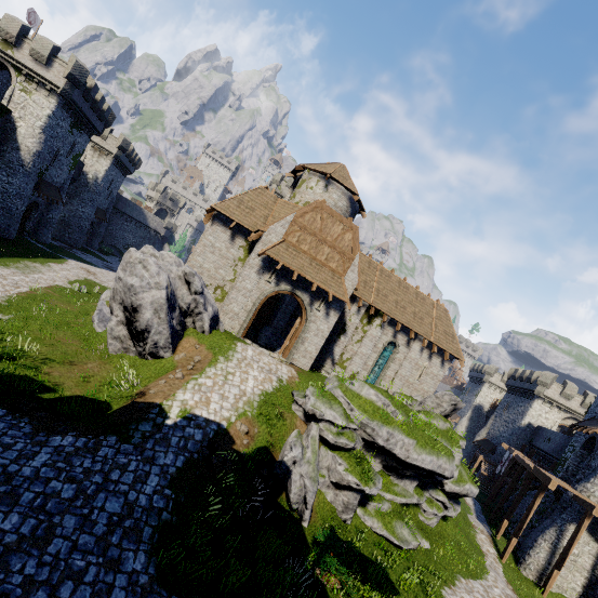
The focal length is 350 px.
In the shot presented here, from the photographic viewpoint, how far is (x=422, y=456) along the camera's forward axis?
16.4 m

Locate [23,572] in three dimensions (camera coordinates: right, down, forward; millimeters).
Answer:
(-5083, 5040, 5959)

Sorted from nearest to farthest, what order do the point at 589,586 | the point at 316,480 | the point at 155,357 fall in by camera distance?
1. the point at 316,480
2. the point at 155,357
3. the point at 589,586

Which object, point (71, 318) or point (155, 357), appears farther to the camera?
point (71, 318)

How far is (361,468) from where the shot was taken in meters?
14.6

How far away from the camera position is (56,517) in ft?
23.4

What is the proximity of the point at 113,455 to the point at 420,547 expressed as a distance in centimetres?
1474

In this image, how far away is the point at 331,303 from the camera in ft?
69.1

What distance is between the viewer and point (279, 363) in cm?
1885

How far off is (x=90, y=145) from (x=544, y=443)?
70.4 metres

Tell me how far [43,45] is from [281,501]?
129ft

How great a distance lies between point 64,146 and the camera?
35321 millimetres

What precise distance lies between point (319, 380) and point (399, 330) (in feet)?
26.9

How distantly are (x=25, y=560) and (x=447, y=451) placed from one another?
18.1 metres

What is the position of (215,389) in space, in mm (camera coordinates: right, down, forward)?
(-3397, 3699, 13764)

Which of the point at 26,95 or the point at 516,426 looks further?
the point at 516,426

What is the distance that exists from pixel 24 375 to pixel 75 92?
31.2m

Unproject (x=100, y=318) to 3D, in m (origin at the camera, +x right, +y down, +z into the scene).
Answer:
(-11.45, 1.14, 19.39)

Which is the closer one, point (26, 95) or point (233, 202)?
point (233, 202)

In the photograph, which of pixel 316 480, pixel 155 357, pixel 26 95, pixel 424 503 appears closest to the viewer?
pixel 316 480

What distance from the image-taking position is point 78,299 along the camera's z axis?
2395cm

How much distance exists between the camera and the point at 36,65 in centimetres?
2971

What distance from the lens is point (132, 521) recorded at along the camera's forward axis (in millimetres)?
8027
